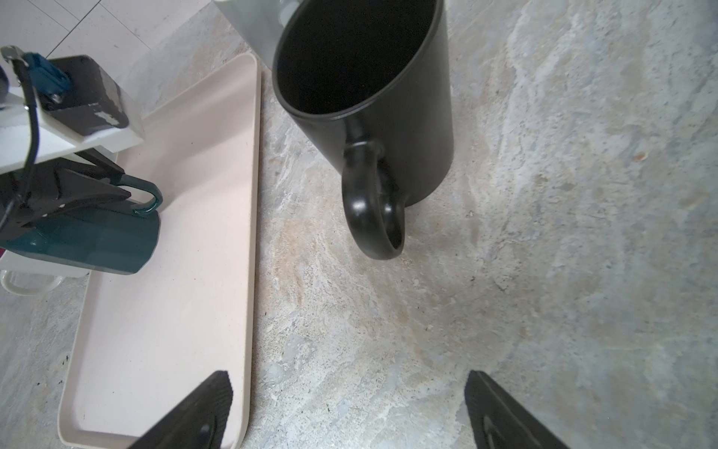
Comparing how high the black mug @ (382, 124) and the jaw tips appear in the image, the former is higher.
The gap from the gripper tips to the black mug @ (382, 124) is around 3.8 inches.
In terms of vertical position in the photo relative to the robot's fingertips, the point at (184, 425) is further down.
